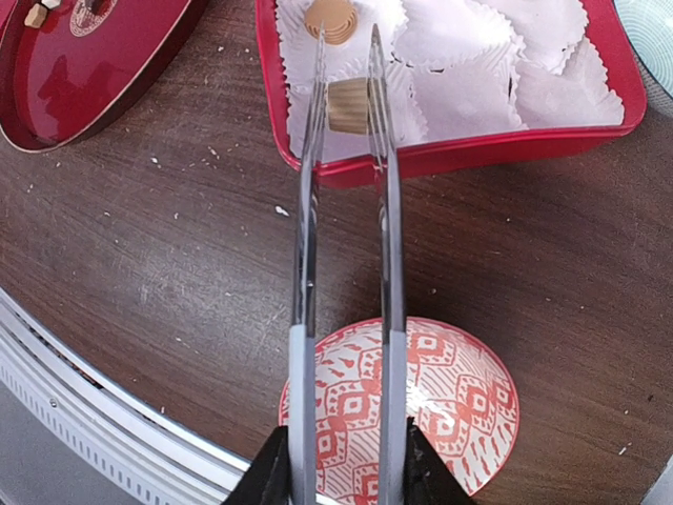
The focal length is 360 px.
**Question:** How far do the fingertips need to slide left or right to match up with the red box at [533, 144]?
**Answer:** 8.8 cm to the right

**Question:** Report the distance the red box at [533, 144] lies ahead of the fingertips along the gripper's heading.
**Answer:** roughly 9.1 cm

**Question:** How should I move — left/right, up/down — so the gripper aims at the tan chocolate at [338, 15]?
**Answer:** 0.4 cm to the left, then 14.1 cm up

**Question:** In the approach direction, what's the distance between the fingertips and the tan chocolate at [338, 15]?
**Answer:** roughly 15.4 cm

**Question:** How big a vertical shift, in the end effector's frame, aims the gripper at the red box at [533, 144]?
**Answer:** 7.4 cm up

